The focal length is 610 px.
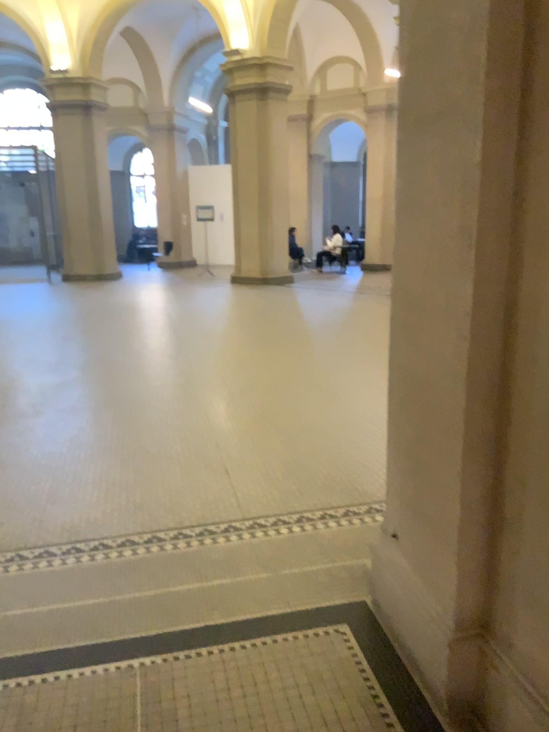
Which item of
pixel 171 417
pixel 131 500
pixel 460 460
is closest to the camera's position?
pixel 460 460

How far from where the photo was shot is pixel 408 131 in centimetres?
190

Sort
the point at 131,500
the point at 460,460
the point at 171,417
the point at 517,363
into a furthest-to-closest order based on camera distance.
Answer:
the point at 171,417 > the point at 131,500 > the point at 460,460 > the point at 517,363

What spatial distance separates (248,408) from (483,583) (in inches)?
124

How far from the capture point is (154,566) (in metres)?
2.73

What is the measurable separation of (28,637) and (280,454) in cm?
199

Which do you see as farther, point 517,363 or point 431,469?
point 431,469

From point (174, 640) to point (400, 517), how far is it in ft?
3.07

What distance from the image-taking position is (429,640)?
1.93 meters

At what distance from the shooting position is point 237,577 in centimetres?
264

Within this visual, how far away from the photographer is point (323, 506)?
327 centimetres

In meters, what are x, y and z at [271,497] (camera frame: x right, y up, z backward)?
(-0.01, -0.77, -3.38)

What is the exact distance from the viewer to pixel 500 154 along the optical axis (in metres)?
1.56

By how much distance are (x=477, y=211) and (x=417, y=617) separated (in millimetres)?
1309

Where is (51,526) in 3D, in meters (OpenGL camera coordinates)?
(-1.12, -0.85, -3.10)

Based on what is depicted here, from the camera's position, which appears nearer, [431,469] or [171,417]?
[431,469]

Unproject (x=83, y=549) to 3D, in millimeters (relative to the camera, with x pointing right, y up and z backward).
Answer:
(-891, -894, -2869)

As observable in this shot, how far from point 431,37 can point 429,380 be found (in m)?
1.00

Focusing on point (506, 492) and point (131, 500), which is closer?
point (506, 492)

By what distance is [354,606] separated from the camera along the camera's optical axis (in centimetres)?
243

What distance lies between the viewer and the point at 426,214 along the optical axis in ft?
6.05

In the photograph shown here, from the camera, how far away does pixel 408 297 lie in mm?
1974

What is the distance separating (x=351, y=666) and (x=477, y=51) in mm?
1914
